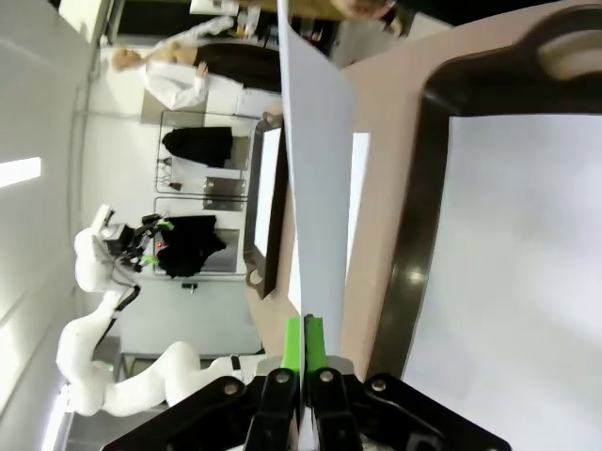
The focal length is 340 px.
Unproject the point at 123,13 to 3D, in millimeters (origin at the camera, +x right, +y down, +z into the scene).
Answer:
(-2714, -3391, 3837)

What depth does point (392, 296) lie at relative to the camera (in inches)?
10.58

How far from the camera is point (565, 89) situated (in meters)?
0.13

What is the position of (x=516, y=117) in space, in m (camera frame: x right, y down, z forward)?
(0.133, -0.073, 0.171)

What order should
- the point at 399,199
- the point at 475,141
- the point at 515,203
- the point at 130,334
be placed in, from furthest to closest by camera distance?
the point at 130,334
the point at 399,199
the point at 475,141
the point at 515,203

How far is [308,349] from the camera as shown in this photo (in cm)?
11.9

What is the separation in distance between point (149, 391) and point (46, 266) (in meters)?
3.38

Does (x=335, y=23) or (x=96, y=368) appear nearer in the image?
(x=96, y=368)

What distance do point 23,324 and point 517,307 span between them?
12.397 feet

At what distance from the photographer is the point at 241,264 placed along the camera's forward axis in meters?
5.37

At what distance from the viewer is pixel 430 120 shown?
231mm

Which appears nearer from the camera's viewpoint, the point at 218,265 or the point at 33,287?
the point at 33,287

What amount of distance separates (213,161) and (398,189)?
171.33 inches

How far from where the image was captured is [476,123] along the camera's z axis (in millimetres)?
205

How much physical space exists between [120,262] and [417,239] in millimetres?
752

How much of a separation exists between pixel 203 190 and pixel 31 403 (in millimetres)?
3578

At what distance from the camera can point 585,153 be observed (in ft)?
0.42

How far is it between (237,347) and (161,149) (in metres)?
3.36

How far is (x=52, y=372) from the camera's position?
9.887ft

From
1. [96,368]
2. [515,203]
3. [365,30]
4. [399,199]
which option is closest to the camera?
[515,203]

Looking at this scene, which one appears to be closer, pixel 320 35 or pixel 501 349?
pixel 501 349

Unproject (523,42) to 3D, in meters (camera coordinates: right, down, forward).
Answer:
(0.123, -0.108, 0.137)

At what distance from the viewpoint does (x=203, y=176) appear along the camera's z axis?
181.15 inches
